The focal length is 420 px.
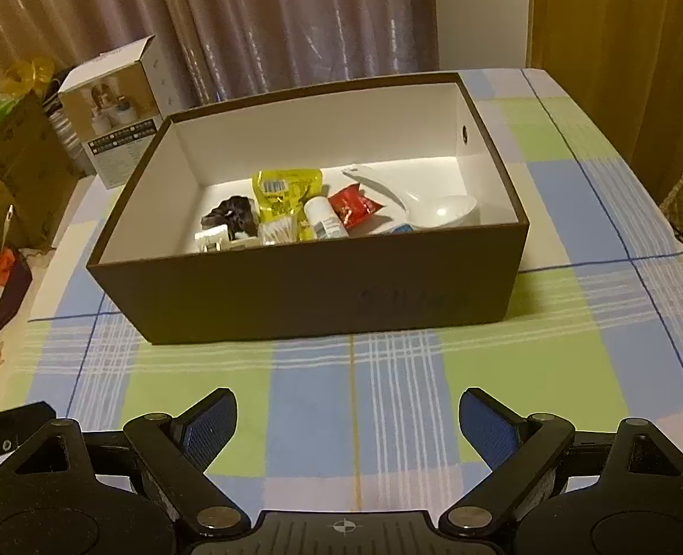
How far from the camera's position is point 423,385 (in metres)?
0.325

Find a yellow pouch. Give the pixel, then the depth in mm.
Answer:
(284, 190), 459 mm

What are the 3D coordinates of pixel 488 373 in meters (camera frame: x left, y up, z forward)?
(-0.118, -0.076, 0.322)

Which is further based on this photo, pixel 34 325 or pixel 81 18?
pixel 81 18

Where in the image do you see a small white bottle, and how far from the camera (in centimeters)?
(323, 217), 40.8 centimeters

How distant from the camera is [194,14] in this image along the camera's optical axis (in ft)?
3.885

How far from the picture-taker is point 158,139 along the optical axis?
0.428 metres

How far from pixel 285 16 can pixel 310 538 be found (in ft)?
5.074

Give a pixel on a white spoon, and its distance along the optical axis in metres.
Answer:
[438,210], 0.421 metres

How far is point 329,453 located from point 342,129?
0.344 m

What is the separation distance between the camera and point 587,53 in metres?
0.623

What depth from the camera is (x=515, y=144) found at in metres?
0.505

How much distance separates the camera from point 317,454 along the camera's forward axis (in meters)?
0.299

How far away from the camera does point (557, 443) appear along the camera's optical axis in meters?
0.076

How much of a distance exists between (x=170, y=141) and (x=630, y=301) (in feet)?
1.701

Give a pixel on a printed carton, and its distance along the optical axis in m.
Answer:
[116, 125], 0.503 m

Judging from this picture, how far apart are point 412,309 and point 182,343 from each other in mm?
213

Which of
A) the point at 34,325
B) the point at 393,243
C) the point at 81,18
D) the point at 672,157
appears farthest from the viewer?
the point at 81,18

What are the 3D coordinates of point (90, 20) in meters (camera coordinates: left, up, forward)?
(0.907, 0.942, 1.144)

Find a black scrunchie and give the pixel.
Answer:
(231,213)

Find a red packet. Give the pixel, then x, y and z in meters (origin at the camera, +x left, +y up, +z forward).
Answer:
(355, 204), at (-0.014, 0.075, 0.434)

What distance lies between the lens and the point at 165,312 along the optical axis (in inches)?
13.41

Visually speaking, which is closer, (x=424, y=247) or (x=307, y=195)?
(x=424, y=247)
